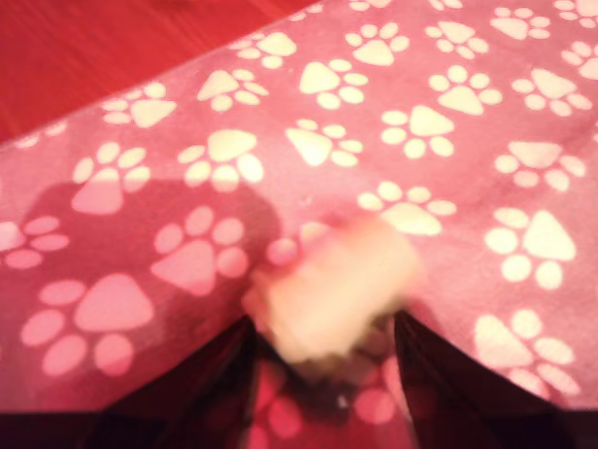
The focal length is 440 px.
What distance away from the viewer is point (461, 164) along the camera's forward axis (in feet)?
0.583

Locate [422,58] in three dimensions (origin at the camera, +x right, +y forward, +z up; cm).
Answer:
(6.1, 21.6, 8.1)

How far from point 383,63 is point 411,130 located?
0.151ft

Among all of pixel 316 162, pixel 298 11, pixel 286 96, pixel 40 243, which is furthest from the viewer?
pixel 298 11

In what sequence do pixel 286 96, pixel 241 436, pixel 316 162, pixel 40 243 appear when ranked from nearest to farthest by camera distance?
pixel 241 436 → pixel 40 243 → pixel 316 162 → pixel 286 96

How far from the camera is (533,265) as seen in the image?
15.1cm

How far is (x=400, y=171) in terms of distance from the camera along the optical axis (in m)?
0.175

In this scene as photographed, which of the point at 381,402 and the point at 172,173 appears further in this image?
the point at 172,173

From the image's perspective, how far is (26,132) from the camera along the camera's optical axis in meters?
0.184

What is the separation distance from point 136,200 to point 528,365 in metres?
0.142

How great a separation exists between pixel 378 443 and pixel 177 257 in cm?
8.6

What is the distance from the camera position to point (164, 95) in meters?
0.196

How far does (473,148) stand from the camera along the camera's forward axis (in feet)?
0.601

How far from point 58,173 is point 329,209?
0.341 feet

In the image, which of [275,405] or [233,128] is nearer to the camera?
[275,405]

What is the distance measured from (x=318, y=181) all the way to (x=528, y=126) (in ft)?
0.321

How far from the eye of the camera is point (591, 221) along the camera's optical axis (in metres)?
0.163

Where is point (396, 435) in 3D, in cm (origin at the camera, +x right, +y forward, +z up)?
(2.7, 12.0, -5.8)

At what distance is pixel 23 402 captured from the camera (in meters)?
0.123

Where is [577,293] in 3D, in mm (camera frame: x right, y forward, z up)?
(93, 146, -23)

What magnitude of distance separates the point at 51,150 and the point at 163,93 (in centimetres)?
5.2

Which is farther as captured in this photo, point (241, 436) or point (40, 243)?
point (40, 243)

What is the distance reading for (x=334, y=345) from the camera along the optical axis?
0.120m
